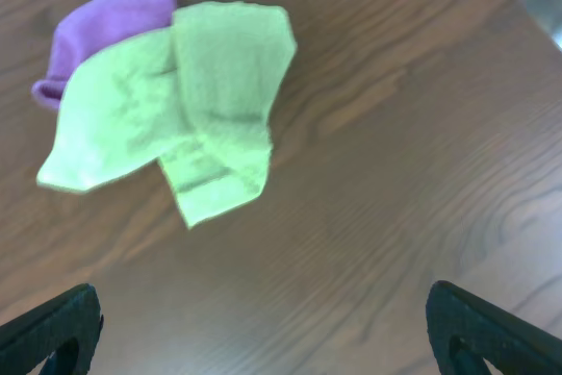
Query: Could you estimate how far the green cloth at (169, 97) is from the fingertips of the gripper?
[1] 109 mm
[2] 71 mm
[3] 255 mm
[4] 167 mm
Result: 3
